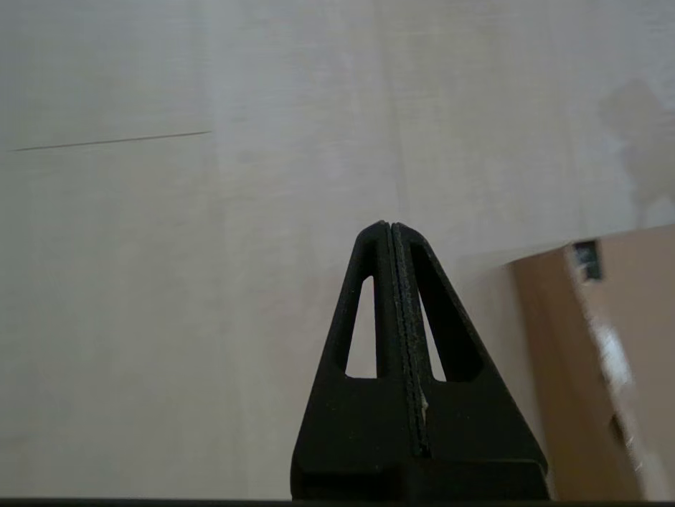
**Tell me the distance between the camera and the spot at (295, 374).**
~14.8 inches

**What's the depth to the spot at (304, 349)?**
~14.8 inches

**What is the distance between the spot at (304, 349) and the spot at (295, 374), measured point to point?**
~0.8 inches

